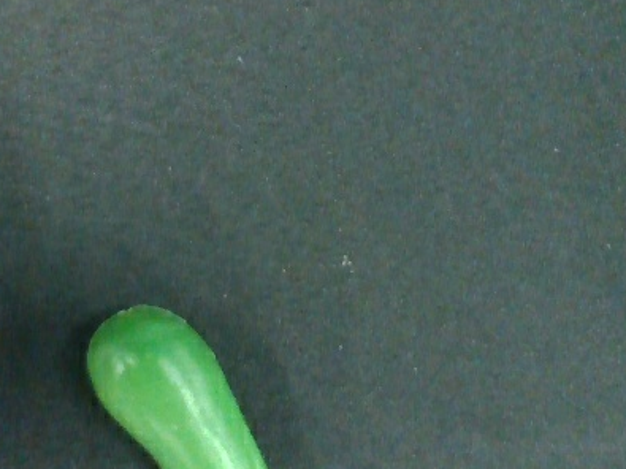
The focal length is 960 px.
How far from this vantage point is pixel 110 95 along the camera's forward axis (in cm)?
23.3

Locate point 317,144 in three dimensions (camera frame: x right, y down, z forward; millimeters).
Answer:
(1, -22, 236)

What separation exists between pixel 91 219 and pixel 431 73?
0.298 ft

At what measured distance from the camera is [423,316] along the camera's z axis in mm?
239

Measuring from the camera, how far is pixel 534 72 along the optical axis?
0.780 ft

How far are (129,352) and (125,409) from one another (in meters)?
0.013

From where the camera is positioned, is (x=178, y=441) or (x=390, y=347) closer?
(x=178, y=441)

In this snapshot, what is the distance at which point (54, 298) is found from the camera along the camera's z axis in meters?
0.235

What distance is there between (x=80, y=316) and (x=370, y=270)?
2.85 inches

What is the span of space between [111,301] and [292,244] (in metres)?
0.047

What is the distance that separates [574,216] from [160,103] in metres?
0.105

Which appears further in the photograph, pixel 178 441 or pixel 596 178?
pixel 596 178

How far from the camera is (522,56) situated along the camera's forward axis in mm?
237

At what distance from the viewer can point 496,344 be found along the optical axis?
240mm

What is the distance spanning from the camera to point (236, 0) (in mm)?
233

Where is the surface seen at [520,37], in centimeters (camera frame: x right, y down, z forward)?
(5.0, -4.8, 23.7)

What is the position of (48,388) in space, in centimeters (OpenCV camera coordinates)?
(-6.5, 3.8, 23.5)

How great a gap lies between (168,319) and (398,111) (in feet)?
0.247

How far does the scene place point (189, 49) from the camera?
233 millimetres

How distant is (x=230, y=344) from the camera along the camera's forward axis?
0.777 feet
